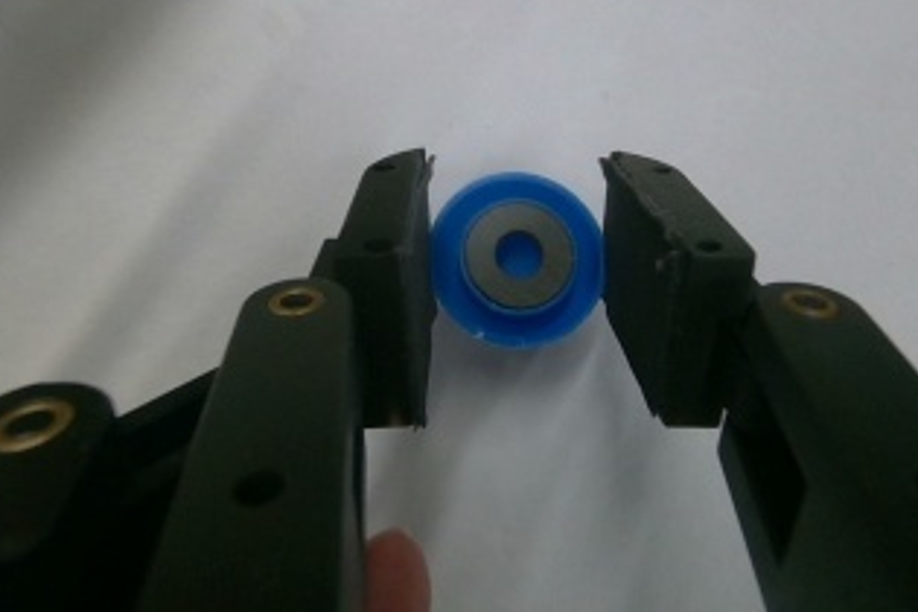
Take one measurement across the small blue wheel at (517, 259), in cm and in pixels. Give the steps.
Actual size ≈ 2.6 cm
Edge pixels: (517, 173), (517, 345)
Size in pixels = 345 − 173 = 172 px
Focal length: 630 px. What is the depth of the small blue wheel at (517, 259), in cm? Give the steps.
Distance = focal length × actual size / size in pixels = 630 × 2.6 / 172 = 9.5 cm
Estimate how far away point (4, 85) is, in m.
0.13
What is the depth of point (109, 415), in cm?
6.0
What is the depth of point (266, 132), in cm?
12.9
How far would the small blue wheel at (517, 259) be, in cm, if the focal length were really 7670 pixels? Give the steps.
Distance = focal length × actual size / size in pixels = 7670 × 2.6 / 172 = 115.9 cm
